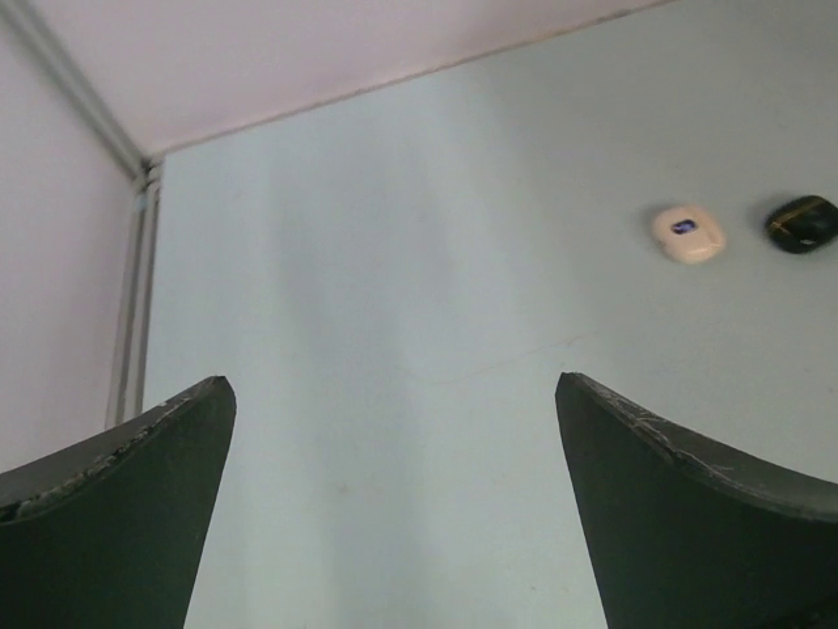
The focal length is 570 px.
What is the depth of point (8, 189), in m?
0.50
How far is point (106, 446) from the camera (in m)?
0.10
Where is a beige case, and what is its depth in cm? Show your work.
Position in the image: (690, 236)
Endpoints: (671, 208), (706, 260)
Size in pixels = √((706 - 671)² + (260 - 208)²) = 63 px
Real size ≈ 5.2 cm
Depth = focal length · real size / size in pixels = 570 · 5.2 / 63 = 47.0 cm
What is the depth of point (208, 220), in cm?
61.2
